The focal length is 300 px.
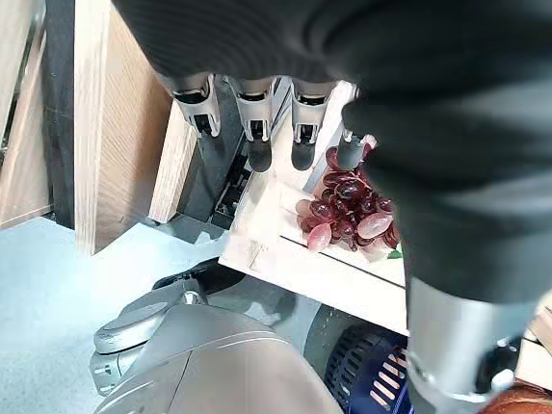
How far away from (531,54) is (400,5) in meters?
0.02

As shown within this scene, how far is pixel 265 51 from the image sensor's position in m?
0.07

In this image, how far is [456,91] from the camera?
0.04 m

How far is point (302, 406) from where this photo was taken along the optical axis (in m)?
0.14

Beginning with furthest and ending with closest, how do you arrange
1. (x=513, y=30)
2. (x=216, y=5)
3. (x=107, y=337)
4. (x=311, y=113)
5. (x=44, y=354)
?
(x=44, y=354)
(x=107, y=337)
(x=311, y=113)
(x=216, y=5)
(x=513, y=30)

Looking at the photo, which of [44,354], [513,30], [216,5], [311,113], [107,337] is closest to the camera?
[513,30]

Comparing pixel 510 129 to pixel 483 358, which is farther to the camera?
pixel 483 358

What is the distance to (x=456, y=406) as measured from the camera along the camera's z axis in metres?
0.08

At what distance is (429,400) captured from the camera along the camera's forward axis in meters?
0.08

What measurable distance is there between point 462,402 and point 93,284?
2.606 feet

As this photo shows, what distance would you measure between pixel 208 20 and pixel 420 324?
0.277 ft

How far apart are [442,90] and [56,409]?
0.90 metres

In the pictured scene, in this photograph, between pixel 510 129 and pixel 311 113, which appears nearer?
pixel 510 129

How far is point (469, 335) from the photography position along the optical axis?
6.4 cm

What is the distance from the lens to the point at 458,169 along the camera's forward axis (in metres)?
0.05

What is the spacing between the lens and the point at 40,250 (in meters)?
0.69

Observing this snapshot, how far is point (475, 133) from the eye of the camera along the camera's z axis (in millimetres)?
44

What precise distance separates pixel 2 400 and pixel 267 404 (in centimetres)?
82.3

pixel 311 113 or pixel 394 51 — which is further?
pixel 311 113

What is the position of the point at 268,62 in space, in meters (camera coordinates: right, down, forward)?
(-0.002, -0.036, 0.078)

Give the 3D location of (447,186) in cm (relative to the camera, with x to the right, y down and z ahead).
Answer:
(2.9, -0.3, 5.0)

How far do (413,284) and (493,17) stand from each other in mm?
51

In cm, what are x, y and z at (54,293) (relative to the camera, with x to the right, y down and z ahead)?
(-50.2, 19.7, 68.4)
